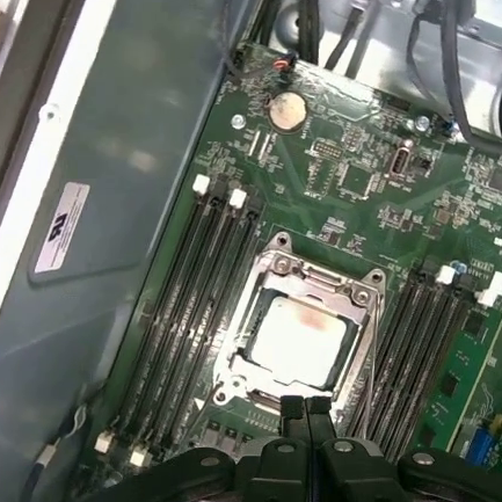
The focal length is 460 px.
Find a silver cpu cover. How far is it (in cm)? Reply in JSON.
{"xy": [303, 321], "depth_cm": 24.6}
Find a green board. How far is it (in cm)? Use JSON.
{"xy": [460, 205], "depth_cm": 25.2}
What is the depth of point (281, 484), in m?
0.10
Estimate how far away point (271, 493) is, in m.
0.09
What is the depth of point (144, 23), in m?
0.14
